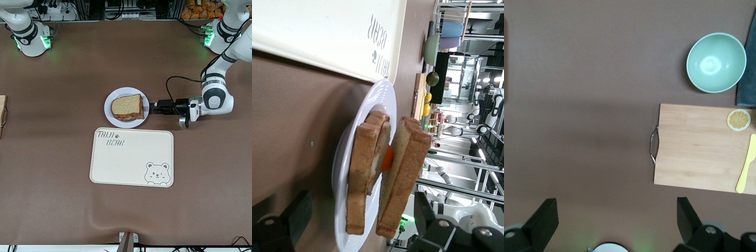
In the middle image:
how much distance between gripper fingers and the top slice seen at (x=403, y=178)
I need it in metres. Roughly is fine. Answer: 0.05 m
